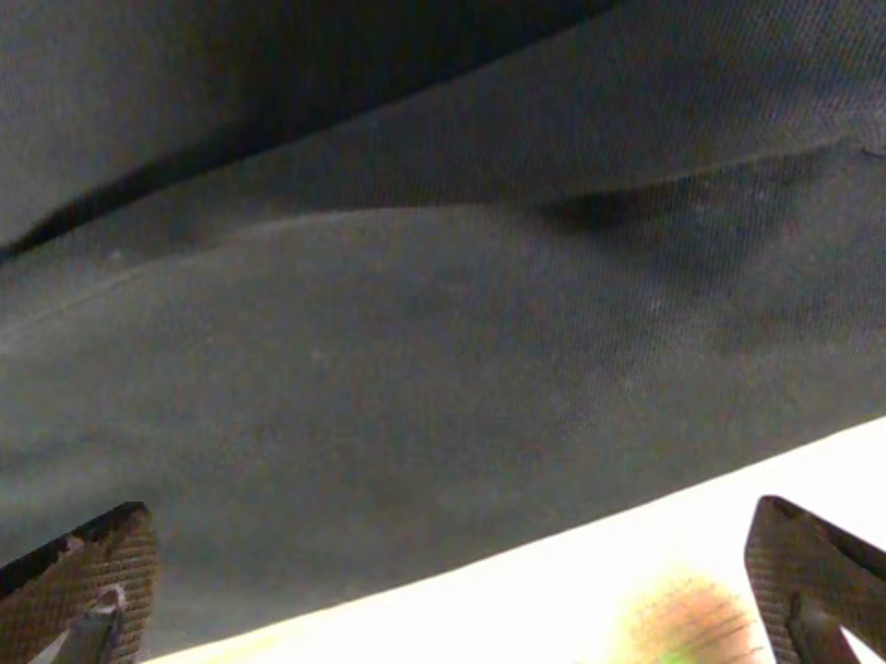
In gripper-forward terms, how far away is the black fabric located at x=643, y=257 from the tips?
5.8 centimeters.
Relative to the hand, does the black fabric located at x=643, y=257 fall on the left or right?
Right.
